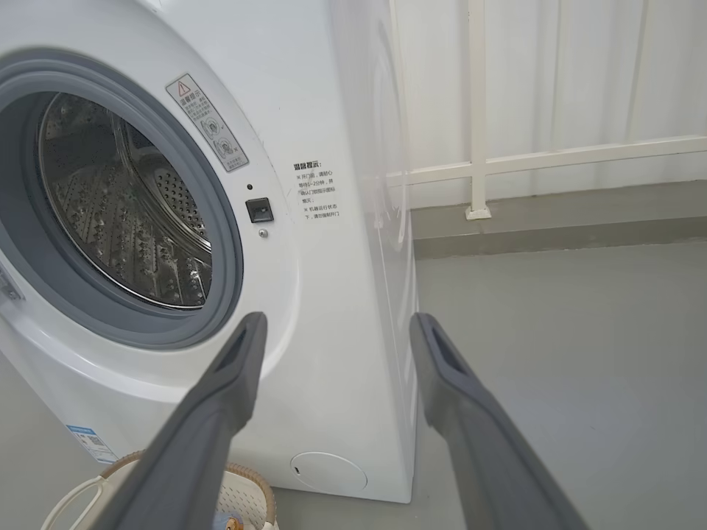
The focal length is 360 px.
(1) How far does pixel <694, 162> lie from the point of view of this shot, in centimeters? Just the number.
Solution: 100.7
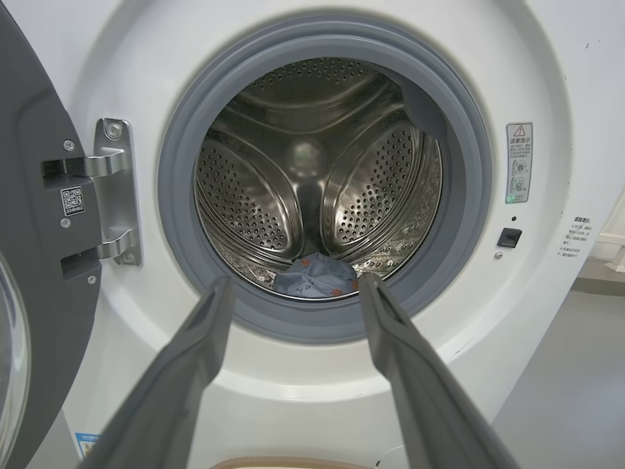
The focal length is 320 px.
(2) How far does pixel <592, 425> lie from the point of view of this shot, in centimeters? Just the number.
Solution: 67.6
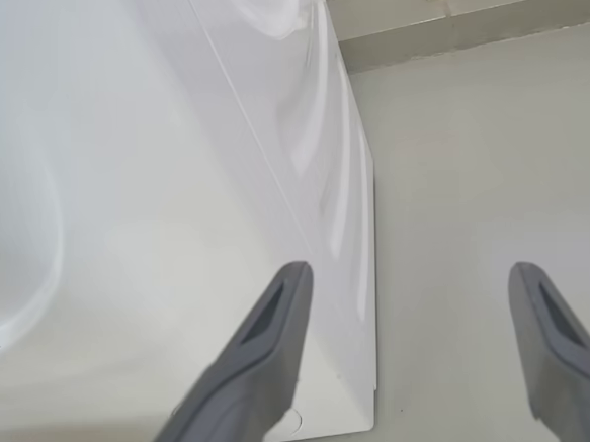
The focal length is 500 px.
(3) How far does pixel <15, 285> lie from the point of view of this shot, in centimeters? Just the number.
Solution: 34.2
